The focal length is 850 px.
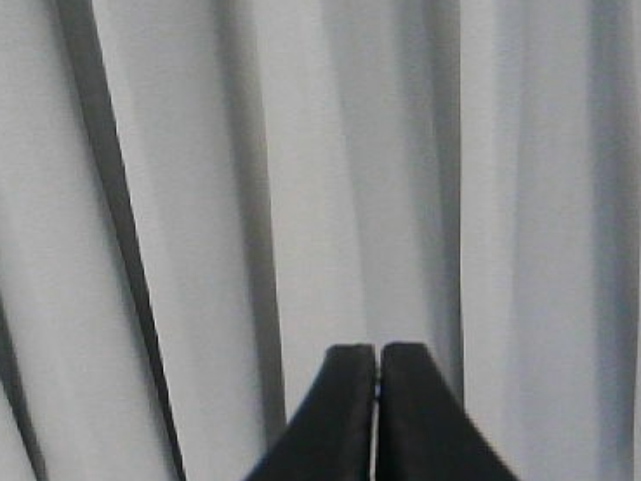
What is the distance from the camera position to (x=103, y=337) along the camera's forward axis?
0.635m

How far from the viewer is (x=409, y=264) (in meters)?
0.567

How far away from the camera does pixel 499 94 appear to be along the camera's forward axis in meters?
0.488

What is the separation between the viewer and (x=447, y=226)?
0.571 metres

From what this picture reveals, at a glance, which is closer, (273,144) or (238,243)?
(273,144)

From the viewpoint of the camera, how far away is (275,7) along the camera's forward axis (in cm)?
50.5

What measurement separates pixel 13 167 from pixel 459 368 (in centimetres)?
33.4

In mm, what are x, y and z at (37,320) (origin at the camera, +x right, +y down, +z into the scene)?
(-209, 58, 656)

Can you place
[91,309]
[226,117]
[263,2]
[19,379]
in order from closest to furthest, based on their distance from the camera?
[263,2], [226,117], [91,309], [19,379]

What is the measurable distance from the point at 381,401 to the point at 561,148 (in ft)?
1.482

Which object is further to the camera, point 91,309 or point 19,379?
point 19,379

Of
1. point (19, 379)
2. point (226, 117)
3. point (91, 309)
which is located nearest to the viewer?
point (226, 117)

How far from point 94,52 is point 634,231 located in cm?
37.2

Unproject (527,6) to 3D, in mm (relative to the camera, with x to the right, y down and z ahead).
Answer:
(119, -135, 483)

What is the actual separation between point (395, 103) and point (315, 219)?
0.297 ft

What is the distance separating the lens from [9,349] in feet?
2.263

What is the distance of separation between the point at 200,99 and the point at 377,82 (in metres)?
0.115

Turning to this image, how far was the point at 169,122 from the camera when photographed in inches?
21.43

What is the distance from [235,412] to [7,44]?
0.962 ft

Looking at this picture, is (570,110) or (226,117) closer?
(570,110)

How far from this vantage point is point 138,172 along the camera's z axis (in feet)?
1.821

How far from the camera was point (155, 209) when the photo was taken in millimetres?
562

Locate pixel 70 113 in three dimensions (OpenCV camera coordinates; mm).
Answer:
(-163, -83, 571)
